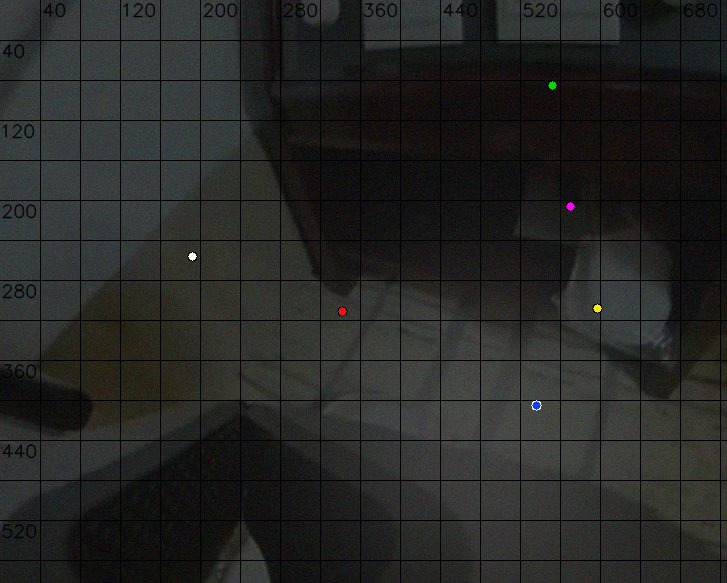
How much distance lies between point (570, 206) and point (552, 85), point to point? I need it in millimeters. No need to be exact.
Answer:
Approximately 294 millimeters.
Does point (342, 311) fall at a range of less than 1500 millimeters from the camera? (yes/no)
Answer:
Yes.
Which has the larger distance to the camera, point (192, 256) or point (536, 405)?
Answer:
Point (536, 405).
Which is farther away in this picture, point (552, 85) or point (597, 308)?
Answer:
Point (597, 308).
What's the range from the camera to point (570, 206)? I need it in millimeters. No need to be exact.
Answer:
Approximately 531 millimeters.
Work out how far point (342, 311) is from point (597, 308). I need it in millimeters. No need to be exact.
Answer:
Approximately 367 millimeters.
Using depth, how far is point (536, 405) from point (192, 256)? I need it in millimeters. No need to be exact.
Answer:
Approximately 456 millimeters.
